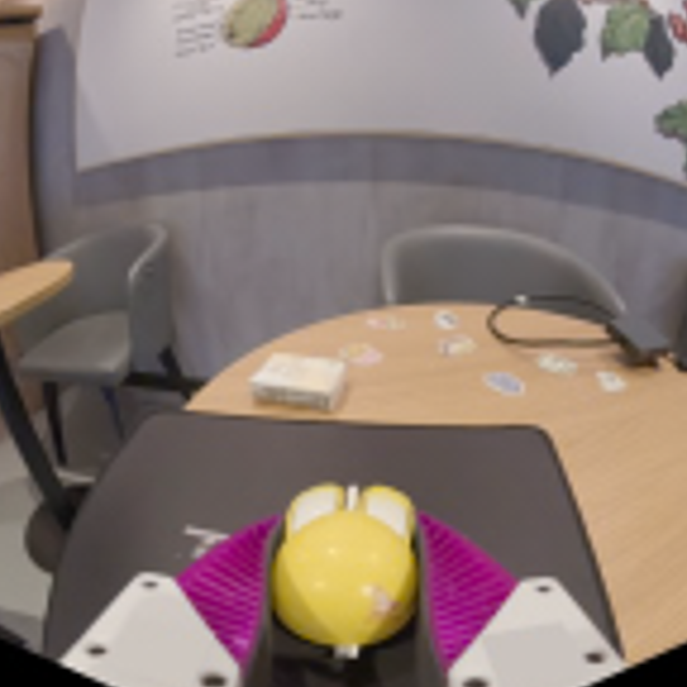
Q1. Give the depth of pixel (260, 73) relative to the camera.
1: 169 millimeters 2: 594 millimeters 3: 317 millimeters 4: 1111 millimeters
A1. 4

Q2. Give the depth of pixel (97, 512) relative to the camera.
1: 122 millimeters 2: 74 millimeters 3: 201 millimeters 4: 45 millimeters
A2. 3

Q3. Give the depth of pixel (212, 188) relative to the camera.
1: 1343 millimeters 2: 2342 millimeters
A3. 1

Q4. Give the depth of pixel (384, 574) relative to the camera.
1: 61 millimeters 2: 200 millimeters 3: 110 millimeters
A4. 3

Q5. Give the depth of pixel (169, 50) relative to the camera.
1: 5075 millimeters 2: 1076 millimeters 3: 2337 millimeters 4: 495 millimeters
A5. 2

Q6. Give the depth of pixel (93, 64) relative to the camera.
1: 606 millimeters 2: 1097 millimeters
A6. 2

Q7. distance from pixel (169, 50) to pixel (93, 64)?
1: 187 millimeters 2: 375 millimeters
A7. 2

